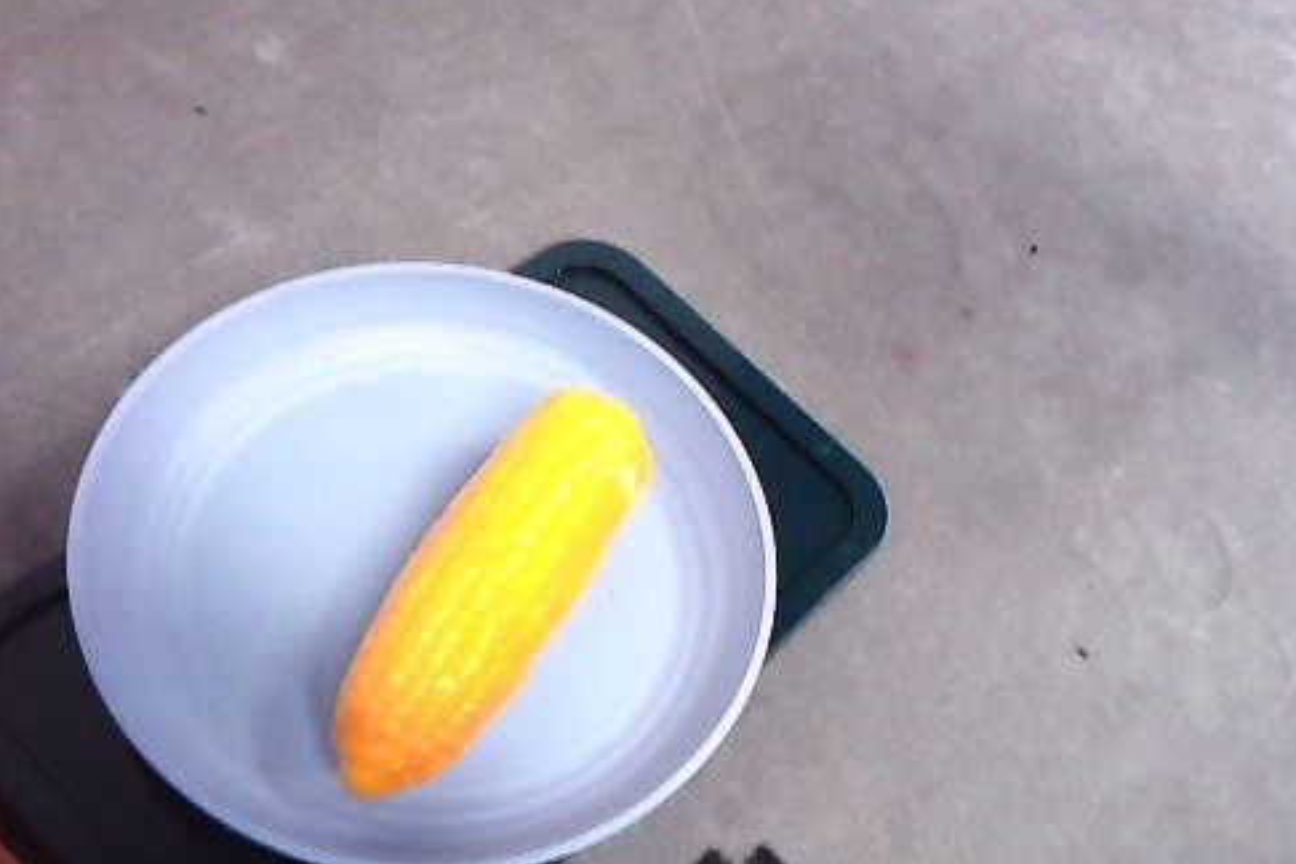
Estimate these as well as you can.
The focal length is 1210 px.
Length of the corn located at (492, 585)? Answer: ~14.2 centimetres.
Is the corn located at (492, 585)'s width bigger than 1.9 centimetres? Answer: Yes.
Can you tell how far the corn located at (492, 585) is from the camera? Answer: ~34.2 centimetres.
What's the camera depth reading for the plate located at (217, 484)? Answer: ~37.0 centimetres.
